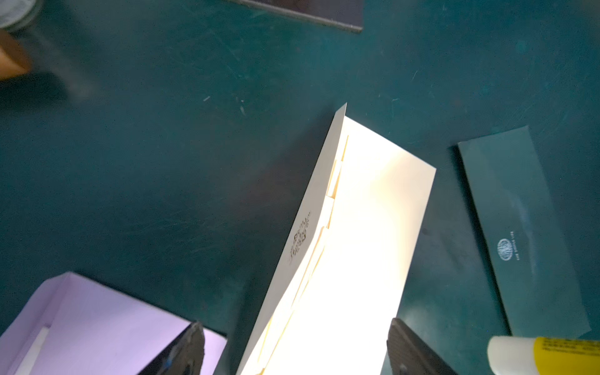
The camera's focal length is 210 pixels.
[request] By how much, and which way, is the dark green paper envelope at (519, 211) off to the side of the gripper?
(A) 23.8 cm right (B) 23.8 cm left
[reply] (A)
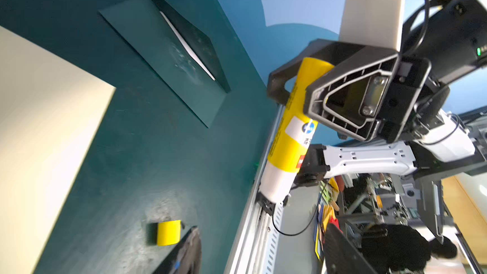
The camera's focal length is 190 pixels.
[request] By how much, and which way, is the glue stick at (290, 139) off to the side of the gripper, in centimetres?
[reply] 1.8 cm right.
